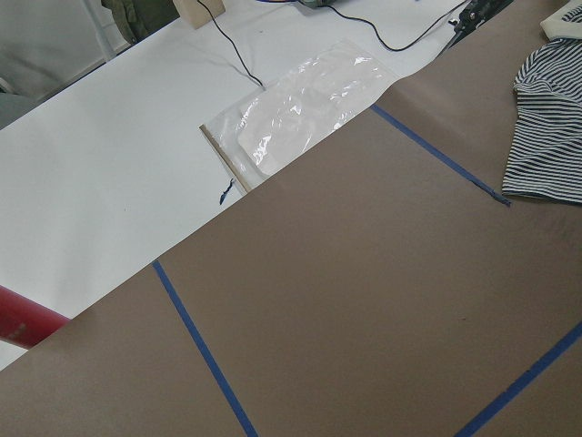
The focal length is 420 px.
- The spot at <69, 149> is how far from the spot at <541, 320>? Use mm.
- 928 millimetres.
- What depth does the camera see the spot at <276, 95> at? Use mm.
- 869 millimetres.
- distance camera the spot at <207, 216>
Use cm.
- 75.0 centimetres.
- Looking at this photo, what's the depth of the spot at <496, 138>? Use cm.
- 57.8 centimetres.
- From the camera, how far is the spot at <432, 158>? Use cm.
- 58.4 centimetres.
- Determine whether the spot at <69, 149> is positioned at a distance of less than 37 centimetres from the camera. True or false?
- False.
